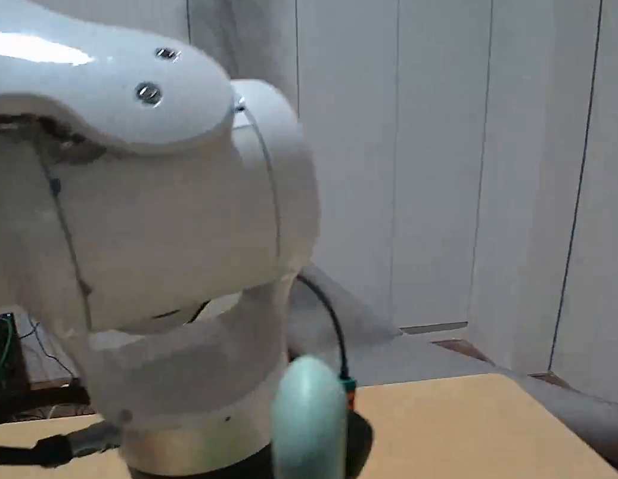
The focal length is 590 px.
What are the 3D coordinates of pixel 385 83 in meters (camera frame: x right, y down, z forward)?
(0.312, -0.642, 2.481)

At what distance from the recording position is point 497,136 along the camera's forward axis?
8.237 ft

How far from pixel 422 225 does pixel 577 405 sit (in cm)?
114.0

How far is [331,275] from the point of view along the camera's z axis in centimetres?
262.4

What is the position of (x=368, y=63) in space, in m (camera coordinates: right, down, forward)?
(0.237, -0.709, 2.447)

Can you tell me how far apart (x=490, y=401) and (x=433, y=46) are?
213.1cm

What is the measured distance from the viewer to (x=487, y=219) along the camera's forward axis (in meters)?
2.604

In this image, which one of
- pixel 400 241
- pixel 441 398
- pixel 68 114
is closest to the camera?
pixel 68 114

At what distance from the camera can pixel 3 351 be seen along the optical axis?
2029mm

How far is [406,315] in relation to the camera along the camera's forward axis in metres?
2.756

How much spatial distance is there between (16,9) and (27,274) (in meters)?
0.081

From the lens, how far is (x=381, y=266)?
2.668 metres

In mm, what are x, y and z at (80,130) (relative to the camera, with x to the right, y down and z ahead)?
(-62, -31, 163)

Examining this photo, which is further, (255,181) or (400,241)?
(400,241)

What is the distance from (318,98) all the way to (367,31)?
0.320m

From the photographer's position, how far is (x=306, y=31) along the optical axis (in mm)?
2374

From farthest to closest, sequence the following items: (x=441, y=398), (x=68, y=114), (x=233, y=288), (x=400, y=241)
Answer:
(x=400, y=241) > (x=441, y=398) > (x=233, y=288) > (x=68, y=114)

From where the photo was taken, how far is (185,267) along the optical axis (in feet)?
0.626

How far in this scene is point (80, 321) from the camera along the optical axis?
0.186m

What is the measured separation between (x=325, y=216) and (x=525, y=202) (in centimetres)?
82.1

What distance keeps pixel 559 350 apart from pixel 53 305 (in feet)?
8.185

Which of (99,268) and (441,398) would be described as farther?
(441,398)

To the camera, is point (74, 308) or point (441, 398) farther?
point (441, 398)
